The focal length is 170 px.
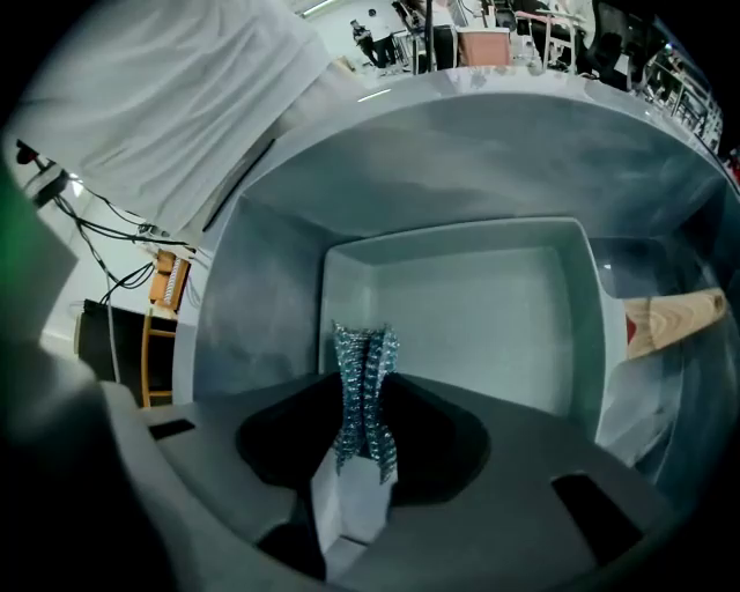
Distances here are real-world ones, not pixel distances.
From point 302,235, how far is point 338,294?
5.5cm

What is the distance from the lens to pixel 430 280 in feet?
0.461

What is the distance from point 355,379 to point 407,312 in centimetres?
7.1

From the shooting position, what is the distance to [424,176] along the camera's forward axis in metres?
0.075

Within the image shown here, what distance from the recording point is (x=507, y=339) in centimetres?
10.8

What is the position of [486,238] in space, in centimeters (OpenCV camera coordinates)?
(8.6, -3.8, 11.1)

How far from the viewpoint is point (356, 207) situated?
3.96 inches

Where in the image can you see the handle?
(675,319)

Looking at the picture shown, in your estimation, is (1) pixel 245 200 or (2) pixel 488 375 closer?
(1) pixel 245 200

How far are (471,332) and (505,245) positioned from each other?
0.074m

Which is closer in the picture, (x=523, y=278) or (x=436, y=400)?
(x=436, y=400)

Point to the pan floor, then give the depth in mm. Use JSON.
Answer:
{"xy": [463, 306], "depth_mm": 126}

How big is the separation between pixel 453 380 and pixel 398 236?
4.62 inches

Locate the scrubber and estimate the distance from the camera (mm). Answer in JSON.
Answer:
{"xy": [364, 382], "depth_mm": 95}

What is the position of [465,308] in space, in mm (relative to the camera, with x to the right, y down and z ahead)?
(75, 14, 125)

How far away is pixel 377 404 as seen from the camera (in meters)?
0.092

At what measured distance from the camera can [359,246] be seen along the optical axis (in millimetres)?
136

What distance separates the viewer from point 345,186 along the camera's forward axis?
0.280ft

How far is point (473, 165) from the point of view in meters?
0.064

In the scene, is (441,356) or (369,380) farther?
(441,356)
